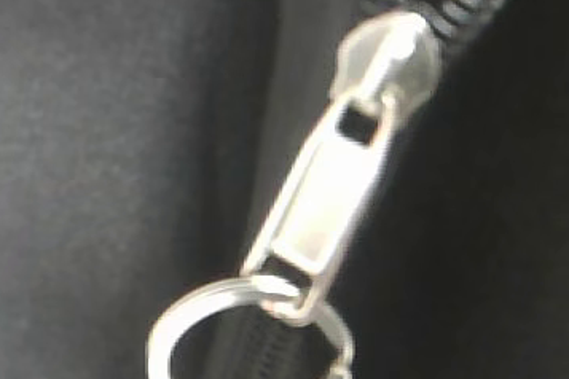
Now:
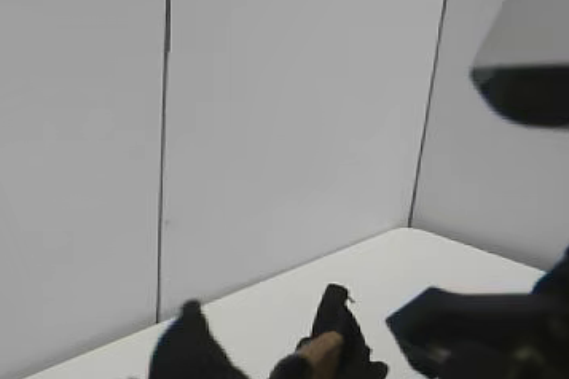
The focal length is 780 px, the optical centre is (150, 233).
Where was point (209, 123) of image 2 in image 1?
out of view
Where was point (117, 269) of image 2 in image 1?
out of view
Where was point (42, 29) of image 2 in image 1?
out of view
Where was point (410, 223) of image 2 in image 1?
out of view
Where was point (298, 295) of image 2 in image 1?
out of view
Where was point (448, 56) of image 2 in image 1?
out of view
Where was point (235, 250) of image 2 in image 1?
out of view
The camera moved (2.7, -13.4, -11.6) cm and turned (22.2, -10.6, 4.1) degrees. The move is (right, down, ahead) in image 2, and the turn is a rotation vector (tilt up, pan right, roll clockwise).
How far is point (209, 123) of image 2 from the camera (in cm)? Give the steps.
Match in image 1: out of view, so can't triangulate
Estimated depth ≈ 66.2 cm
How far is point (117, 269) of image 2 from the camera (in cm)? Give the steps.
Match in image 1: out of view, so can't triangulate
Estimated depth ≈ 64.2 cm
